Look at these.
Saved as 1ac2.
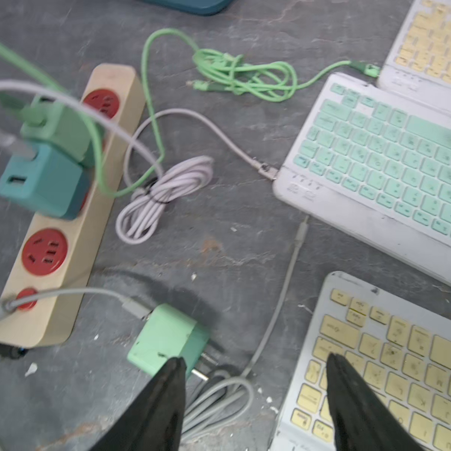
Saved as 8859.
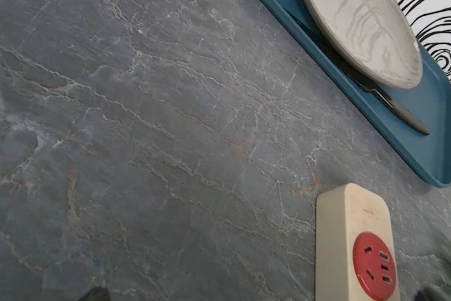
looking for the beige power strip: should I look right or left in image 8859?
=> right
